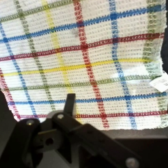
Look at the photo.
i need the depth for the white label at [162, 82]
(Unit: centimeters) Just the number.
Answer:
21.3
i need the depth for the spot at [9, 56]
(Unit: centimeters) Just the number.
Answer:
28.4
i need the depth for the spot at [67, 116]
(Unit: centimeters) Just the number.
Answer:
11.7
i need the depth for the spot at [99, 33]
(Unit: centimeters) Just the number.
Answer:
21.9
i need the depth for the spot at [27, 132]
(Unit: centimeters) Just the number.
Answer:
10.0
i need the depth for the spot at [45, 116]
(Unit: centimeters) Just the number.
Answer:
31.8
